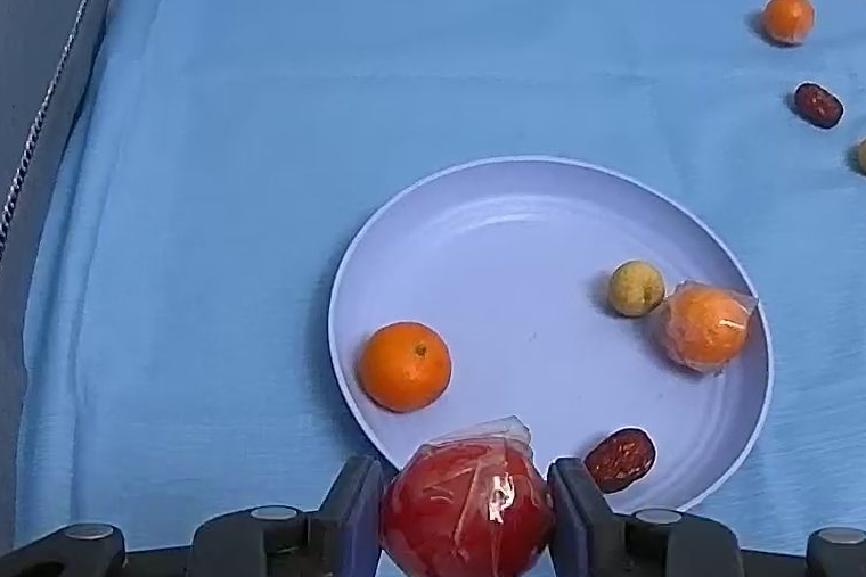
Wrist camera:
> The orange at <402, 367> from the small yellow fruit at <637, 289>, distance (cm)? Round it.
12 cm
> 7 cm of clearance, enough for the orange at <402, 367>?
Yes
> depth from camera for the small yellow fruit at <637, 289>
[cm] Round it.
38 cm
